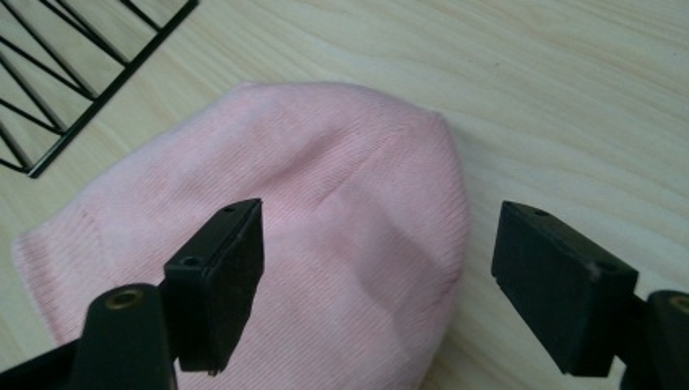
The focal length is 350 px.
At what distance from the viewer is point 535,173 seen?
160 mm

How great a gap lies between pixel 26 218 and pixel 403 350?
0.248m

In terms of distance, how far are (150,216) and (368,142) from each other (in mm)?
113

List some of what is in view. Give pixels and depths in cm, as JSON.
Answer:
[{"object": "beanie", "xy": [325, 236], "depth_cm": 15.1}]

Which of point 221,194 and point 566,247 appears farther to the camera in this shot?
point 221,194

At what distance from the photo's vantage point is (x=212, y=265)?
6.7cm

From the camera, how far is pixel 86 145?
0.752ft

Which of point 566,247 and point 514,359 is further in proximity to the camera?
point 514,359

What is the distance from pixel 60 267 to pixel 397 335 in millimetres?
173

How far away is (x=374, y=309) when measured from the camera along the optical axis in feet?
0.447

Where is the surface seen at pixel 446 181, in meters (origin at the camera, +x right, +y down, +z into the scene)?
(0.040, -0.005, 0.137)

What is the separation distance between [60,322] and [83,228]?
0.154ft

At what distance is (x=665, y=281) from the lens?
0.455ft

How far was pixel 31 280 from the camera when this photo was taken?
0.584 ft

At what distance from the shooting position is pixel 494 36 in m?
0.181

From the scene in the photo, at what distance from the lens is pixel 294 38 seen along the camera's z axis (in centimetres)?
21.1

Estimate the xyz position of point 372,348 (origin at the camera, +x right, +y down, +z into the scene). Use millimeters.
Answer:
(11, 58, 133)

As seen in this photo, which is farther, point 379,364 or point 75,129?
point 75,129
